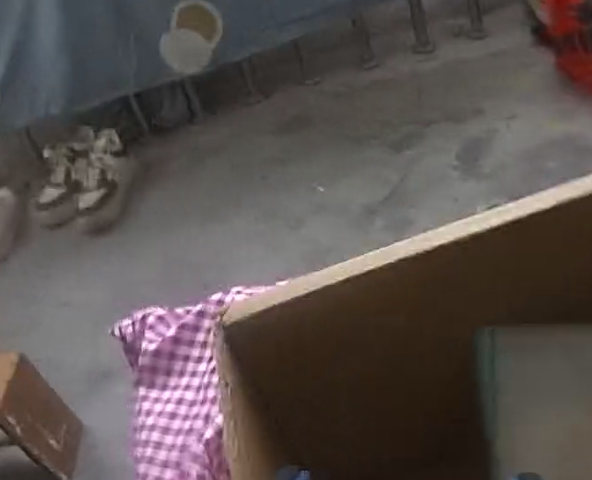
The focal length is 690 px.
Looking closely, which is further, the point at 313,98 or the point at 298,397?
the point at 313,98

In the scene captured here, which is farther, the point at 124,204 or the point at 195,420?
the point at 124,204

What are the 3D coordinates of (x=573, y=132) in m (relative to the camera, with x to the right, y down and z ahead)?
(0.504, -0.210, 1.207)

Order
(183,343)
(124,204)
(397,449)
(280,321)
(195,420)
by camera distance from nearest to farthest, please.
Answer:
1. (280,321)
2. (397,449)
3. (195,420)
4. (183,343)
5. (124,204)

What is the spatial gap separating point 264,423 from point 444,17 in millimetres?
1557

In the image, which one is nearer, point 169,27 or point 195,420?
point 195,420

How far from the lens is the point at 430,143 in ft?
4.30

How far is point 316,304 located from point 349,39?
1.50 m

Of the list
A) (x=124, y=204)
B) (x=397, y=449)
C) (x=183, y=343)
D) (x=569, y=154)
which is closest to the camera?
(x=397, y=449)

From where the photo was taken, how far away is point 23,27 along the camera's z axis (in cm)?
142.9

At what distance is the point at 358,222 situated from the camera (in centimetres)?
118.6

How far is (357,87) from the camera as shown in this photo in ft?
5.12

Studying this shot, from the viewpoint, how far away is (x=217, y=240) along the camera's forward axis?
1269 mm

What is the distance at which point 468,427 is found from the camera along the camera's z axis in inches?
9.73

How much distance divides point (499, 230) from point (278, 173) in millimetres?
1191

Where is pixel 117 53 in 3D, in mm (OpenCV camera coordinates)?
(-410, -424, 1504)

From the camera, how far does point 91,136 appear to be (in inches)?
61.21

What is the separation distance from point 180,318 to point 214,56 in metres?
1.27

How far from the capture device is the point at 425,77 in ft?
4.97

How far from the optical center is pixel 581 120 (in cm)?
123.3

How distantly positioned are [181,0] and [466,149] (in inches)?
27.82

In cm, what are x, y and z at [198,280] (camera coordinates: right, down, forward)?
(-16.9, 6.7, 119.6)

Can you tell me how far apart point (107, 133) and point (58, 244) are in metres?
0.27
